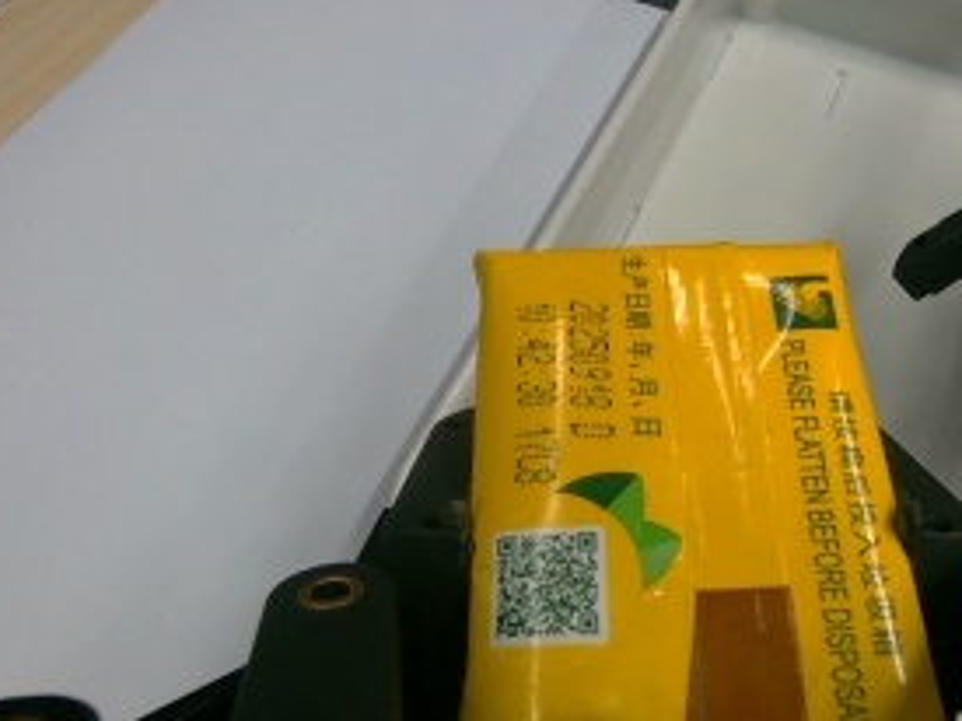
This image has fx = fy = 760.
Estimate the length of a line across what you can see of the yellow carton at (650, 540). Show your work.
Actual span ≈ 4.3 cm
Edge pixels: (477, 540), (897, 540)
Span in the image = 897 - 477 = 420 px
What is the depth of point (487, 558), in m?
0.08
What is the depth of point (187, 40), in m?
0.35
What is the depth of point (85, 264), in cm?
29.2
